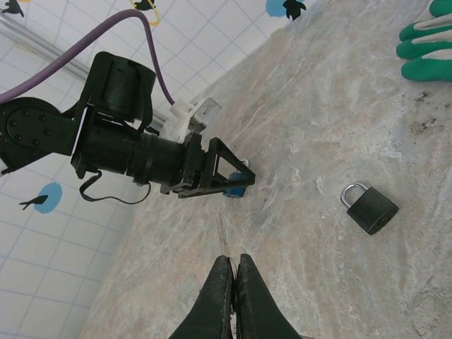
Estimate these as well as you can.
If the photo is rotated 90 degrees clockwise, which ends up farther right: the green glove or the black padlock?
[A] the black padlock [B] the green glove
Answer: [B]
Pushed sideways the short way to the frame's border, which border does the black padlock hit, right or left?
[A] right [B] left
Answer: [A]
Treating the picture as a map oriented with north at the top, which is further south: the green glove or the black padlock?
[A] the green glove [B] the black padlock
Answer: [B]
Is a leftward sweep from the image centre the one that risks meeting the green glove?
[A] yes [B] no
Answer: [B]
